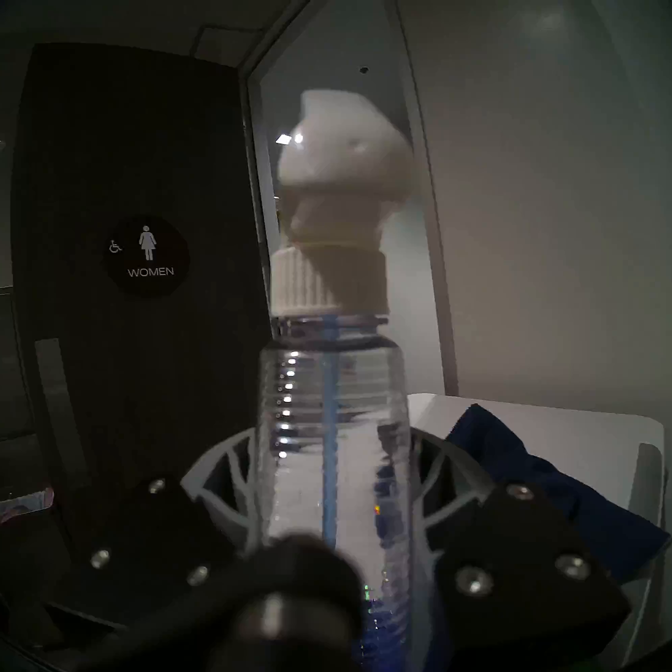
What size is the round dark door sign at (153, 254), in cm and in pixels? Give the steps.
Real span: about 29.2 cm
Edge pixels: (105, 263), (188, 249)
Apparent span = sqrt((188 - 105)^2 + (263 - 249)^2) = 84 px
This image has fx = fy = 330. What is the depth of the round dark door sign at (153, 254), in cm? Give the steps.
Depth = focal length * real span / apparent span = 330 * 29.2 / 84 = 114.7 cm
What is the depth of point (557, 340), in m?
0.58
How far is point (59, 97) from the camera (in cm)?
88.2
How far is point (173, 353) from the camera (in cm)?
117.9
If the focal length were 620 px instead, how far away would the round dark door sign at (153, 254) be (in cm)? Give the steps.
Depth = focal length * real span / apparent span = 620 * 29.2 / 84 = 215.5 cm
